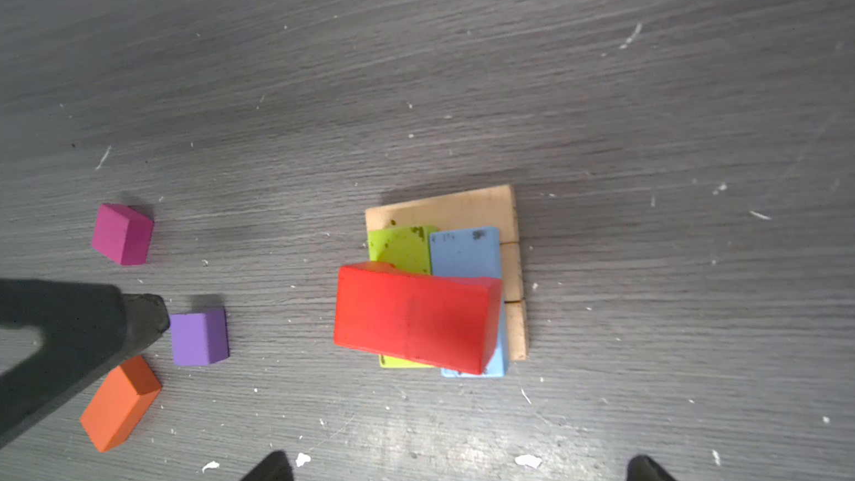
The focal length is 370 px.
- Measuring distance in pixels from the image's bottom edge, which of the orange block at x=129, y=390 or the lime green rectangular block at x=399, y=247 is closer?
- The orange block
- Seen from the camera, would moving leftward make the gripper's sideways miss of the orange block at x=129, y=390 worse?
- No
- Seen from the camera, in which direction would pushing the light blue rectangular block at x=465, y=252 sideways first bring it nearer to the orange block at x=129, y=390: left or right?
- Left
